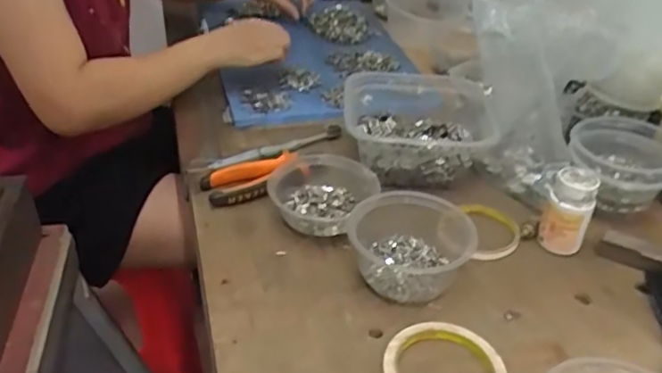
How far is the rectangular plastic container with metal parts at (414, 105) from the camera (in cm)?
75.9
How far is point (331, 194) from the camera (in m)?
0.643
